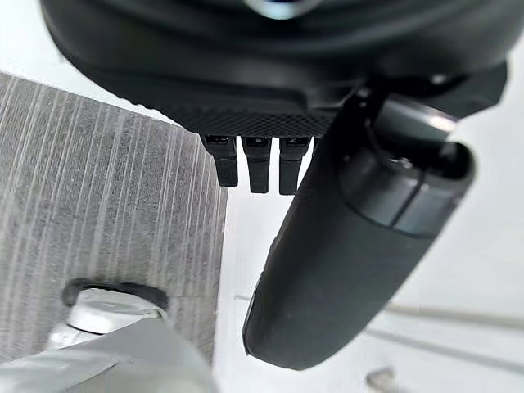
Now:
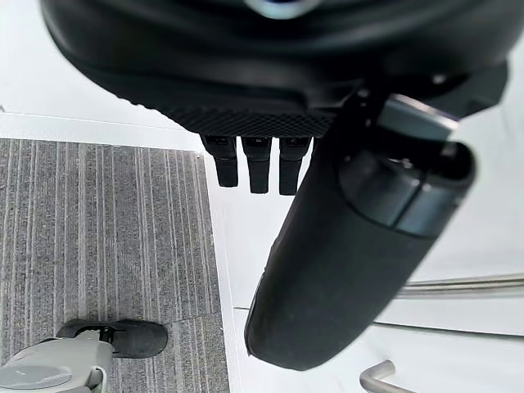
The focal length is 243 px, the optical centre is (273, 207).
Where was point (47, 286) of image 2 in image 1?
[63, 237]
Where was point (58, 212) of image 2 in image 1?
[88, 169]
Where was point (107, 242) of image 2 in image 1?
[127, 208]
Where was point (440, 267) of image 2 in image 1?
[461, 298]
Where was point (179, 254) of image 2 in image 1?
[191, 234]
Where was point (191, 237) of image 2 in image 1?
[204, 221]
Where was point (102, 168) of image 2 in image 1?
[137, 137]
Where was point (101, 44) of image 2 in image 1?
on the gripper
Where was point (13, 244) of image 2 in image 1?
[39, 190]
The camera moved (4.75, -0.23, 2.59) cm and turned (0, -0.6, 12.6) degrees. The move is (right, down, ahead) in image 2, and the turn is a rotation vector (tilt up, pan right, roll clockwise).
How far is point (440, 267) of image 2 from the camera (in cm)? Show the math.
Match in image 1: (461, 298)
Lens distortion: small
Corrected for the turn = (461, 298) rotated by (0, 0.6, -12.6) degrees = (481, 255)
Disparity in x = 481 − 440 = 41 px
Pixels from centre = 481 − 273 = 208 px
Depth = (focal length × move right − pixels from centre × move ahead) ÷ disparity = (243 × 4.75 − 208 × 2.59) ÷ 41 = (1154.25 − 538.72) ÷ 41 = 615.53 ÷ 41 = 15.0 cm
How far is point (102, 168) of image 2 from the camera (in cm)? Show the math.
Match in image 1: (137, 137)
Lens distortion: small
Corrected for the turn = (137, 137) rotated by (0, 0.6, -12.6) degrees = (128, 168)
Disparity in x = 128 − 102 = 26 px
Pixels from centre = 128 − 273 = -145 px
Depth = (focal length × move right − pixels from centre × move ahead) ÷ disparity = (243 × 4.75 − (-145) × 2.59) ÷ 26 = (1154.25 − (-375.55)) ÷ 26 = 1529.8 ÷ 26 = 58.8 cm
